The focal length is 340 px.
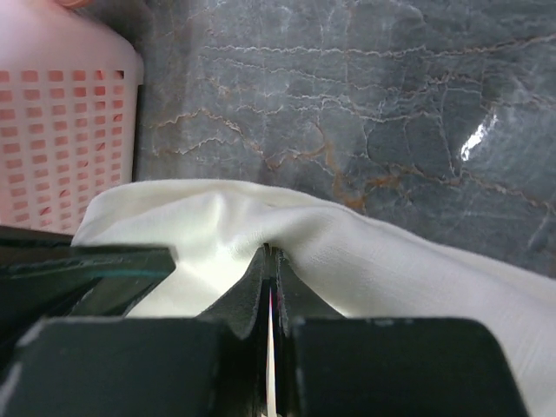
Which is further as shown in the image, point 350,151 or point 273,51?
point 273,51

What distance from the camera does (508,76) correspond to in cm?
9.2

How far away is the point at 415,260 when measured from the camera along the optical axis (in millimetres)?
113

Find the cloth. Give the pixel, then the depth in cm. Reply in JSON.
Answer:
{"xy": [373, 252], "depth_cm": 12.0}

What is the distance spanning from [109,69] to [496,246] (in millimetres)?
243

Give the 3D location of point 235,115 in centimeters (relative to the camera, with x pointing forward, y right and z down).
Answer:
(18.3, -2.2, -5.1)

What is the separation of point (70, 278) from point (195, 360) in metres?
0.116

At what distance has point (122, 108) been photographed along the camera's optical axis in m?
0.250

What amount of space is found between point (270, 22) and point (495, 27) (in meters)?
0.093

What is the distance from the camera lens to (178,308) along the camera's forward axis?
17.1 centimetres

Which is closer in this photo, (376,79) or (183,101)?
(376,79)

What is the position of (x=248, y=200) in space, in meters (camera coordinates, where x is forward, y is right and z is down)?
(0.153, -0.012, -0.004)

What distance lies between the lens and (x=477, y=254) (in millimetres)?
106

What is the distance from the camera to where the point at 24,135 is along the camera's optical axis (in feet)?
0.666

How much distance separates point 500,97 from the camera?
0.094 metres

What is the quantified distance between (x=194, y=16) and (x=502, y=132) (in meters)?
0.174

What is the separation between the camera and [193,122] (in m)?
0.216

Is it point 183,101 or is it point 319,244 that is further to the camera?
point 183,101
